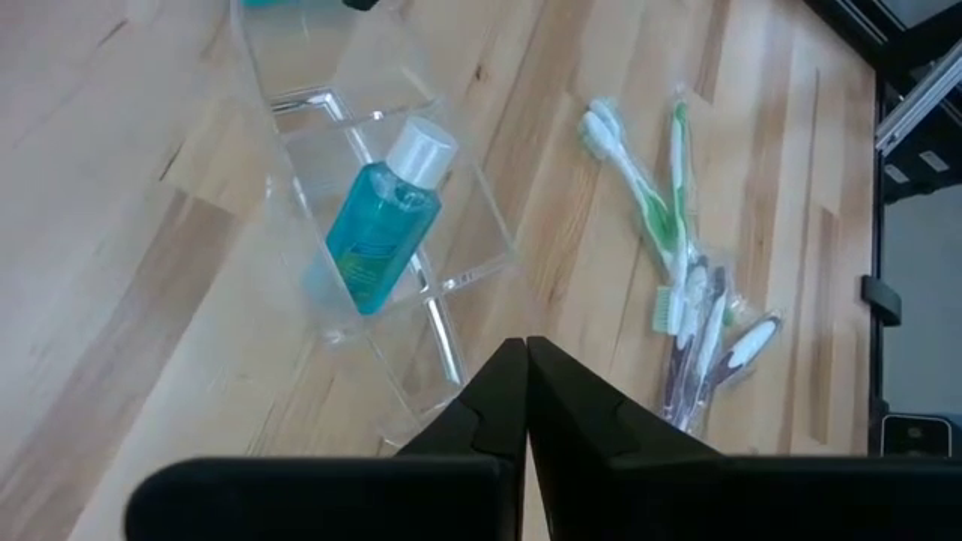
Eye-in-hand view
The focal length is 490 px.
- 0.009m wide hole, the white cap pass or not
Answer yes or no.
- No
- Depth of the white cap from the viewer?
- 0.180m or so.
